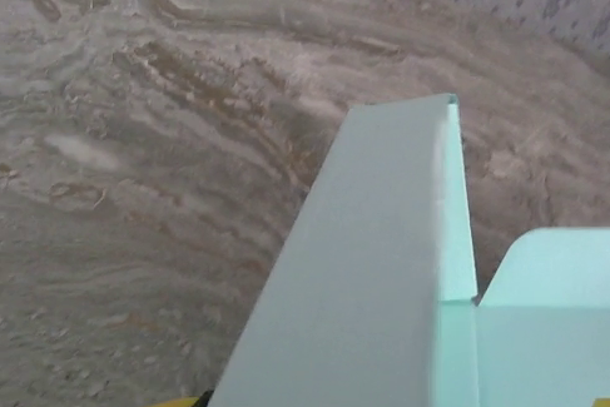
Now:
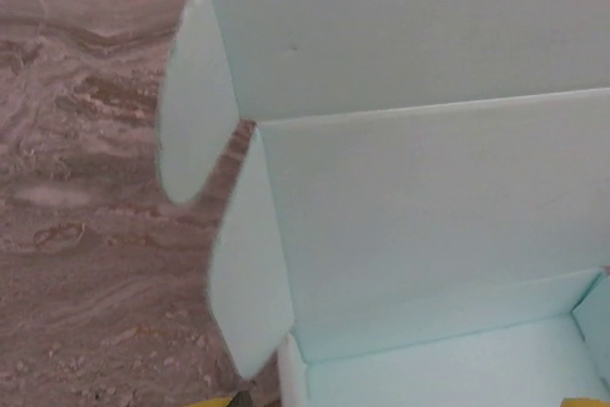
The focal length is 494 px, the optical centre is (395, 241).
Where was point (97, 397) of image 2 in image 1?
[67, 377]
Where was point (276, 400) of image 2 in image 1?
out of view
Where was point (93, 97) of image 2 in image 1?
[150, 63]
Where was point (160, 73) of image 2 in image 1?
[221, 63]
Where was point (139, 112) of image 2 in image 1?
[190, 94]
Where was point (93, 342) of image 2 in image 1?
[80, 317]
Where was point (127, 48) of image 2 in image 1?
[196, 26]
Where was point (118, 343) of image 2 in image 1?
[104, 326]
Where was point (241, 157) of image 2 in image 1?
[274, 172]
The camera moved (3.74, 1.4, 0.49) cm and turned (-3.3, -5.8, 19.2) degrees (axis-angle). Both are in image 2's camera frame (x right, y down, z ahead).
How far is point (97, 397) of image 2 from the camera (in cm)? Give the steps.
In image 1: (67, 377)
Lens distortion: small
Without the rotation = (67, 377) rotated by (3.3, 5.8, -19.2) degrees = (192, 426)
Disparity in x = 192 - 97 = 95 px
Pixels from centre = 192 - 395 = -203 px
Depth = (focal length × move right - pixels from centre × move ahead) / disparity = (494 × 3.74 - (-203) × 0.49) / 95 = (1847.56 - (-99.47)) / 95 = 1947.03 / 95 = 20.5 cm
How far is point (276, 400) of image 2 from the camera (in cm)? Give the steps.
In image 1: out of view, so can't triangulate
Estimated depth ≈ 22.0 cm
